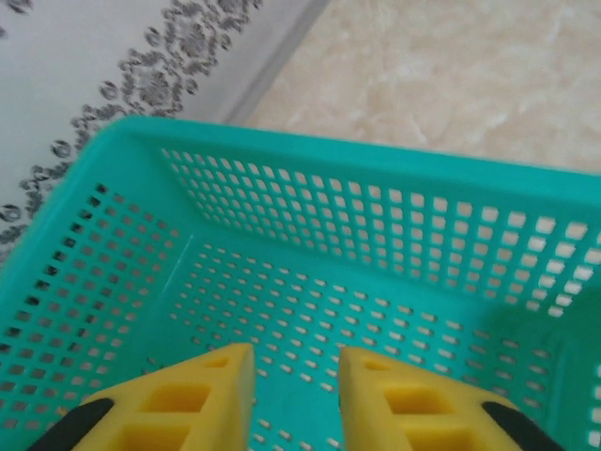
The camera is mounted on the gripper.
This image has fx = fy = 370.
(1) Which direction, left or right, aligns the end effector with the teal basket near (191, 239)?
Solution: left
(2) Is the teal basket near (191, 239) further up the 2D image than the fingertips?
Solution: yes
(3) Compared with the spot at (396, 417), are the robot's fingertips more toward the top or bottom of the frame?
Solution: top
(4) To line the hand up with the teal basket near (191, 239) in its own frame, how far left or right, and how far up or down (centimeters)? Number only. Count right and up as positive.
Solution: [-9.0, -7.4]
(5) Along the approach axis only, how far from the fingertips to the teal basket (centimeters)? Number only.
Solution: 20.8
